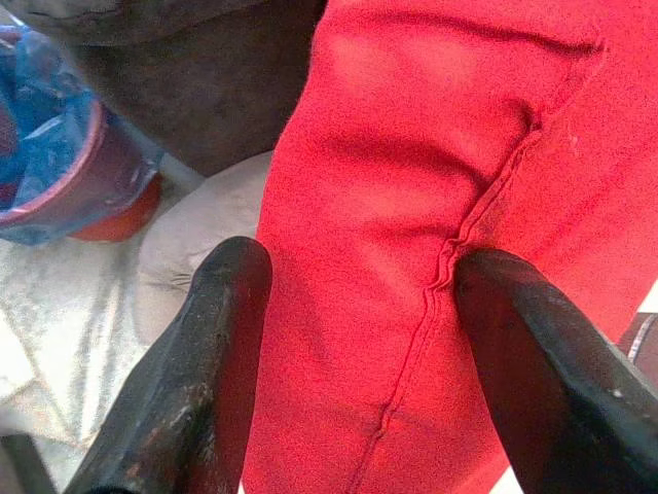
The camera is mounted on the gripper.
Query: which of the spot at (588, 32) and the spot at (425, 466) does the camera see from farther away
Result: The spot at (425, 466).
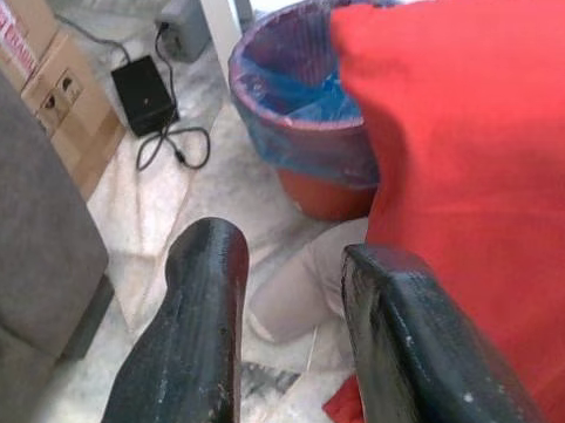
Query: which of the spot at (402, 368) and the spot at (512, 243) does the camera see from farther away
Result: The spot at (512, 243).
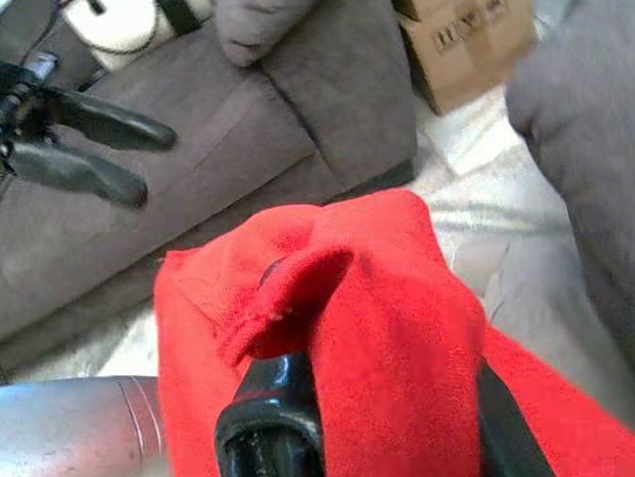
Query: which of the spot at (89, 108) and the spot at (520, 328) does the camera see from farther away
Result: The spot at (520, 328).
